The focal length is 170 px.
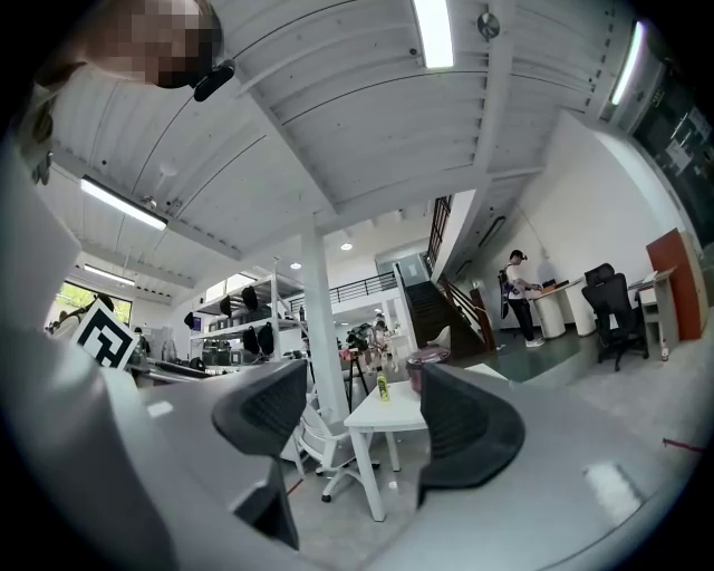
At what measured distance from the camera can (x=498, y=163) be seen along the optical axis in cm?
162.1

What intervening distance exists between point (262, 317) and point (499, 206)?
4.30 meters

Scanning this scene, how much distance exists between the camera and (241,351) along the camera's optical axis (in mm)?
1485

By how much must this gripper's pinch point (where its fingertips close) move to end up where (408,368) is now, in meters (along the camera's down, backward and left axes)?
(0.400, -0.689, -0.251)

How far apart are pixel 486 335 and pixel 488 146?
3169 mm

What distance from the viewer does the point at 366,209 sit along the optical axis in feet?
6.61

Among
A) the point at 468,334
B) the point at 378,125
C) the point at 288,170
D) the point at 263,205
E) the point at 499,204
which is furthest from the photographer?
the point at 468,334

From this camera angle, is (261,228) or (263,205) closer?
(263,205)

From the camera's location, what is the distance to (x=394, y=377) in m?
2.94

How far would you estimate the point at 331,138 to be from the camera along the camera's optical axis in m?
1.31

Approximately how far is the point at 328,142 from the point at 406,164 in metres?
0.94

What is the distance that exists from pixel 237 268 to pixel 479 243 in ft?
16.80

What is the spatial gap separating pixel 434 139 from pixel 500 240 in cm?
291.0

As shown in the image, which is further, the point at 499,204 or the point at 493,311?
the point at 493,311

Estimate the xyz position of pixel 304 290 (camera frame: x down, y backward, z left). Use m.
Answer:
(0.109, -1.904, 0.676)

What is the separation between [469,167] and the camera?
1.74m

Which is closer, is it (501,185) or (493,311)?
(501,185)

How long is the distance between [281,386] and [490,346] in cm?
389.3

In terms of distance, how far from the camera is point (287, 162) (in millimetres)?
1415

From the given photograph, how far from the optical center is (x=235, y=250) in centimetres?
249.5

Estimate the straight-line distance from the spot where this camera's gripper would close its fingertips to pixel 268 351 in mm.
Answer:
1552

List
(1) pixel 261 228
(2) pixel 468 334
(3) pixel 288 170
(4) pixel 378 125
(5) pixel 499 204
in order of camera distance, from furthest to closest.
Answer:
(2) pixel 468 334 → (5) pixel 499 204 → (1) pixel 261 228 → (3) pixel 288 170 → (4) pixel 378 125

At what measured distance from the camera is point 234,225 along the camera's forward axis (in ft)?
6.63

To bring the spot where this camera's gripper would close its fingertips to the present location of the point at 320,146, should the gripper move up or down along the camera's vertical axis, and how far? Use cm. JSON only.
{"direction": "up", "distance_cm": 137.5}

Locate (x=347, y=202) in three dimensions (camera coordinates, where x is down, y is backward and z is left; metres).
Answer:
(-1.054, -2.114, 0.190)

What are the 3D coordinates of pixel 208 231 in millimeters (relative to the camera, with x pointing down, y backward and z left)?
(-743, -1928, 2289)

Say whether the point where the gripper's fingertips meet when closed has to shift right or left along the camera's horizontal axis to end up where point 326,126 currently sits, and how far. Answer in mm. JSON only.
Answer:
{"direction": "left", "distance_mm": 314}
